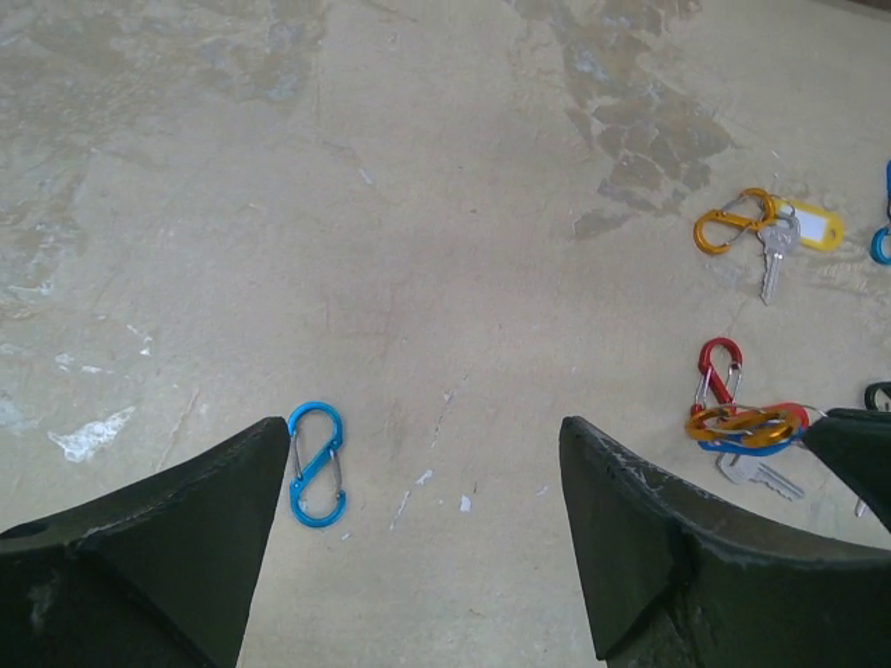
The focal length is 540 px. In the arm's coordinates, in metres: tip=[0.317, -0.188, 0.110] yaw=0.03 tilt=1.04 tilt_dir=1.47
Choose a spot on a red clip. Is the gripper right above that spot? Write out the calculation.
Red clip: at (710, 382)
Going straight down, the gripper lands at: (387, 435)
Error right in the picture: about 0.163 m
Error up in the picture: about 0.026 m
Picture right, in the arm's axes = (cos(yaw), sin(yaw)) = (cos(0.03), sin(0.03)) = (1.000, 0.030)
Picture up, in the arm's axes = (-sin(yaw), cos(yaw)) = (-0.030, 1.000)
Move = error right * picture right + error up * picture up = 0.163 * (1.000, 0.030) + 0.026 * (-0.030, 1.000) = (0.162, 0.031) m
Target = tip + move = (0.317, -0.188) + (0.162, 0.031) = (0.479, -0.157) m
Length of the move = sqrt(0.162^2 + 0.031^2) = 0.165 m
Lined up (within 0.02 m)? 0.165 >= 0.02, so no
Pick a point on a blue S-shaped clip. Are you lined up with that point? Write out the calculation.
Blue S-shaped clip: at (326, 455)
Going straight down, the gripper lands at: (387, 435)
Error right in the picture: about -0.026 m
Error up in the picture: about -0.009 m
Picture right, in the arm's axes = (cos(yaw), sin(yaw)) = (cos(0.03), sin(0.03)) = (1.000, 0.030)
Picture up, in the arm's axes = (-sin(yaw), cos(yaw)) = (-0.030, 1.000)
Move = error right * picture right + error up * picture up = -0.026 * (1.000, 0.030) + (-0.009) * (-0.030, 1.000) = (-0.026, -0.010) m
Target = tip + move = (0.317, -0.188) + (-0.026, -0.010) = (0.291, -0.198) m
Length of the move = sqrt((-0.026)^2 + (-0.010)^2) = 0.028 m
Lined up (within 0.02 m)? 0.028 >= 0.02, so no
